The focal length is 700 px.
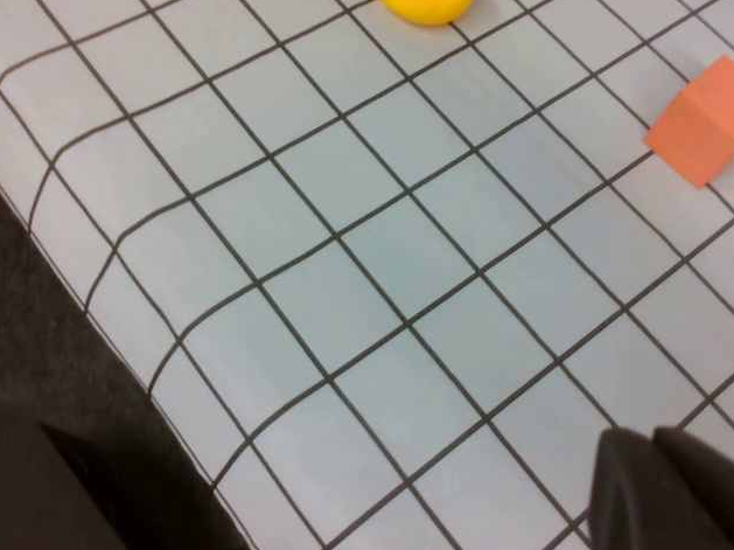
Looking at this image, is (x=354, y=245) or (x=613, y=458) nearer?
(x=613, y=458)

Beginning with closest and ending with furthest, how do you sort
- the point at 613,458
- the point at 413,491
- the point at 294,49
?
1. the point at 613,458
2. the point at 413,491
3. the point at 294,49

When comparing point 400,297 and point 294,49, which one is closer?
point 400,297

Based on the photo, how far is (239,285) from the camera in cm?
28.6

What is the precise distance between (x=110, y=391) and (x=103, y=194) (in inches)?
26.22

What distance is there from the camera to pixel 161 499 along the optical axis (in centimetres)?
85.6

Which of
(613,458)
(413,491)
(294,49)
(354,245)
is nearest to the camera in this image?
(613,458)

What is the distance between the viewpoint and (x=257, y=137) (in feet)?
1.045

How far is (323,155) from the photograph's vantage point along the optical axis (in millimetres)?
319

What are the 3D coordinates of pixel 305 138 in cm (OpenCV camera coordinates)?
(-2.8, -6.2, 32.2)

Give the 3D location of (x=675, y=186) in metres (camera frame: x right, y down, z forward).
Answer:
(0.145, -0.042, 0.338)

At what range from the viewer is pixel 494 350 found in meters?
0.289

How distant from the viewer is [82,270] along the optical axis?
0.296 m

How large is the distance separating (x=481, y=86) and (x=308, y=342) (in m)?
0.159

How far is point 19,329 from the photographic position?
3.024 feet

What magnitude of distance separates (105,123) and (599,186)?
0.225m

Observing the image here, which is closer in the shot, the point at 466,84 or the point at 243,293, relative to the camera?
the point at 243,293

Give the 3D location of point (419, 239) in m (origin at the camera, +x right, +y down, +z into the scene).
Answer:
(0.023, -0.015, 0.307)

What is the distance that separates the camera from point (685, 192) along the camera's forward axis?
338 mm

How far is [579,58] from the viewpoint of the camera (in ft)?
1.201

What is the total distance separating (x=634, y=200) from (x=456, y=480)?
159mm

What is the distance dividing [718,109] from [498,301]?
0.129 metres

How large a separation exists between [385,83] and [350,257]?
0.097 m
